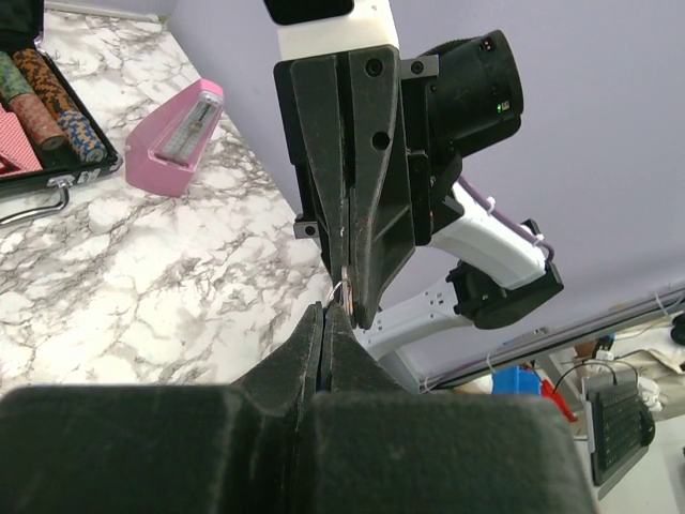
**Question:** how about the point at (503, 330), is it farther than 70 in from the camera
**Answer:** no

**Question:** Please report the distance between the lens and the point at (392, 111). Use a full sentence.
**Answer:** The camera is separated from the point at (392, 111) by 0.185 m.

